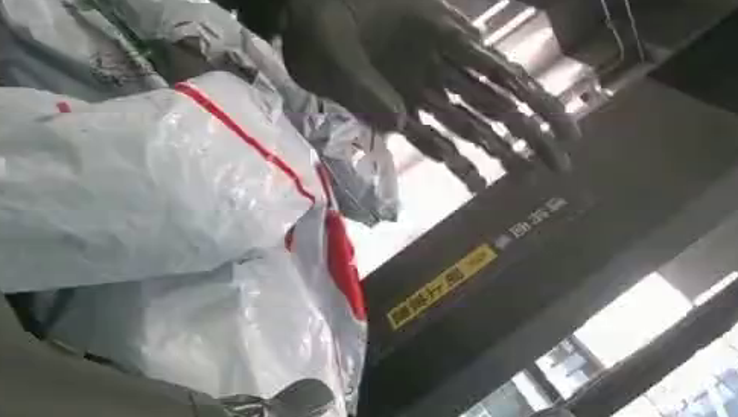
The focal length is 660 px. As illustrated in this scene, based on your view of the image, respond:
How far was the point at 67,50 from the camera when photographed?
0.870ft

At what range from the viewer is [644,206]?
1.386 feet

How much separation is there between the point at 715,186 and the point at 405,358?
228 mm

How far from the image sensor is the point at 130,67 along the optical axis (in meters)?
0.269

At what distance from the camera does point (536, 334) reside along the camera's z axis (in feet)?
1.343

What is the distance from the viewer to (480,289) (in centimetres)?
44.7

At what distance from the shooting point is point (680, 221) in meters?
0.405

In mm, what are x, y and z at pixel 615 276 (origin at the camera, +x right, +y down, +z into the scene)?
(157, 43, 409)

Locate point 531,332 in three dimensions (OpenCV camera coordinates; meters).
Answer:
(0.104, 0.079, 0.409)

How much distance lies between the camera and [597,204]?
0.447 m

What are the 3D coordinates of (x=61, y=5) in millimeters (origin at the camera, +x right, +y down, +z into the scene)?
(-119, -79, 270)

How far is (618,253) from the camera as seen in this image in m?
0.408

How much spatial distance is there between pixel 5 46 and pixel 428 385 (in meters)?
0.289

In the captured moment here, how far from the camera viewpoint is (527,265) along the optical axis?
17.38 inches
